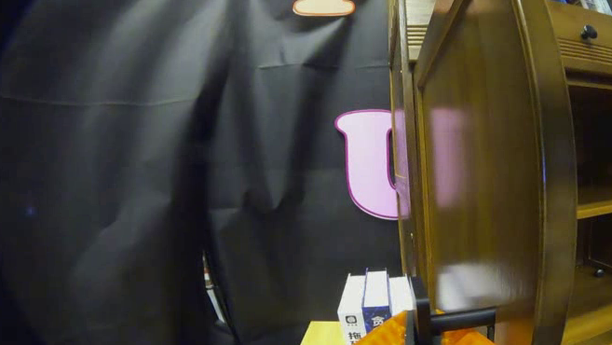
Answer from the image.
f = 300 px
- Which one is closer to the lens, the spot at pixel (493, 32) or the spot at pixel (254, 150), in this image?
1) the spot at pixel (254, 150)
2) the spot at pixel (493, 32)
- 2) the spot at pixel (493, 32)
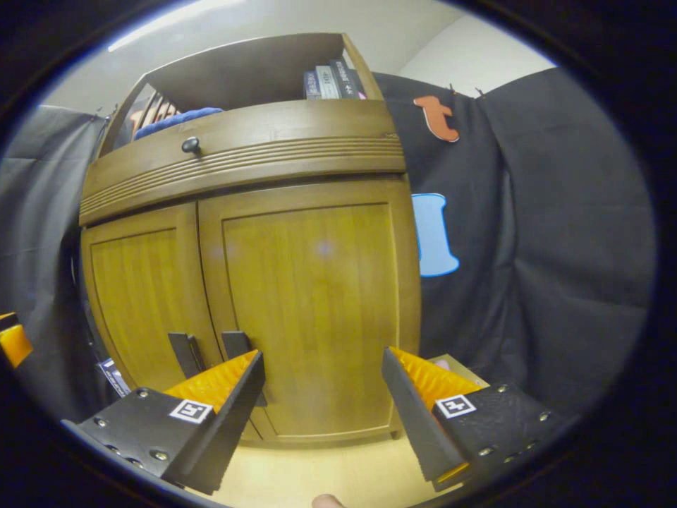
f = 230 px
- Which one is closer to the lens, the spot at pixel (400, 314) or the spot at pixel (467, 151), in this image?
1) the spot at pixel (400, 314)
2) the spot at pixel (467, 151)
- 1) the spot at pixel (400, 314)
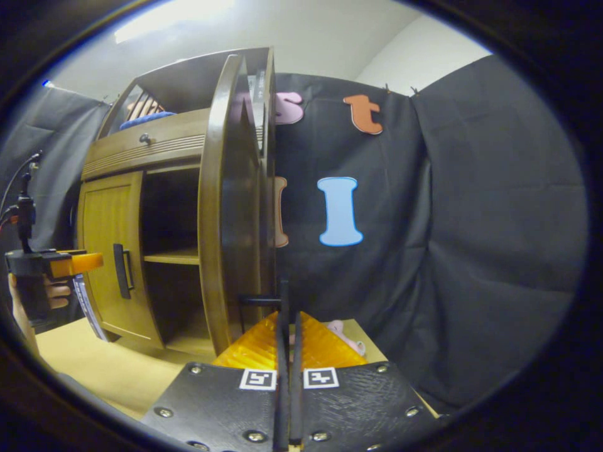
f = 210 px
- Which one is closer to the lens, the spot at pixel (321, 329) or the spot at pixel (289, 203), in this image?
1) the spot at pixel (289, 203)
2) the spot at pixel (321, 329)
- 2) the spot at pixel (321, 329)
